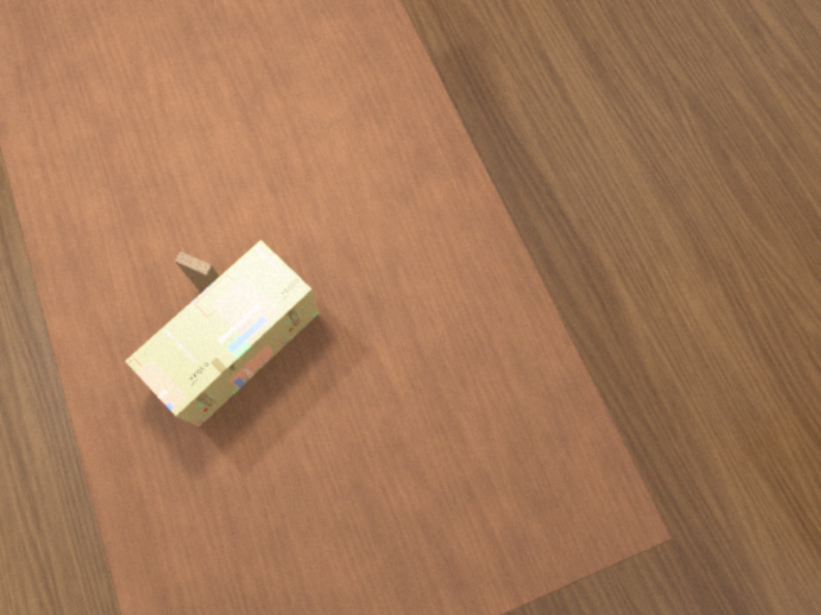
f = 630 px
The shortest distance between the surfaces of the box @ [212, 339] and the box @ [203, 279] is 1.1 centimetres.
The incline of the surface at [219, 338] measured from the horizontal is 0 degrees.
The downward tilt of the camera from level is 72 degrees.
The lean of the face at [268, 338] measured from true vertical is 1 degree.
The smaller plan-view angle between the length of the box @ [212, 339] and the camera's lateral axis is 46 degrees.
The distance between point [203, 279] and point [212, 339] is 9.0 centimetres.
